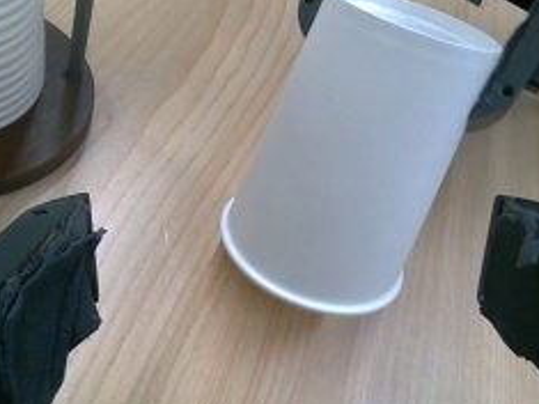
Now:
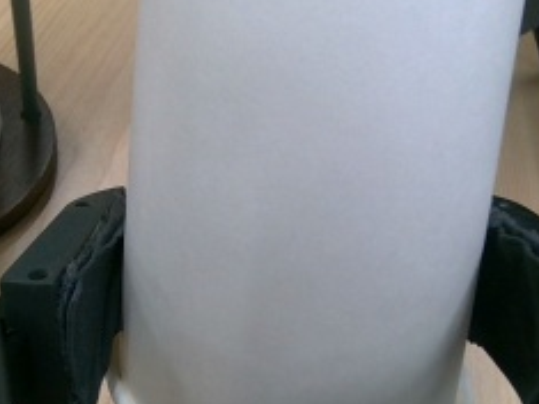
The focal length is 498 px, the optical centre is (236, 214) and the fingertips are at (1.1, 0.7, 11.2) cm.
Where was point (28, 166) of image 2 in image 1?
[64, 123]
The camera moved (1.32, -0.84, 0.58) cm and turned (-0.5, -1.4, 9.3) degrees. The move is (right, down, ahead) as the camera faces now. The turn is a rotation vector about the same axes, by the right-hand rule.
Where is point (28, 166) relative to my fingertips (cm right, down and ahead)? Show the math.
Same point in image 1: (64, 123)
Lens distortion: small
With the camera's turn undone = (64, 123) rotated by (0.5, 1.4, -9.3) degrees = (65, 147)
Parallax in x = 65 - 28 = 37 px
Pixels from centre = 65 - 236 = -171 px
Depth = (focal length * move right - pixels from centre * move ahead) / parallax = (498 * 1.32 - (-171) * 0.58) / 37 = (657.36 - (-99.18)) / 37 = 756.54 / 37 = 20.4 cm
Right of the camera = (x - centre x) * depth / focal length = (28 - 236) * 20.4 / 498 = -8.5 cm
Down from the camera = (y - centre y) * depth / focal length = (166 - 214) * 20.4 / 498 = -2.0 cm
From the fingertips = (right, down, depth) - fingertips = (-8.5, -2.0, 20.4) - (1.1, 0.7, 11.2) = (-9.6, -2.7, 9.2) cm
If I closed now, would that point be between the fingertips? no
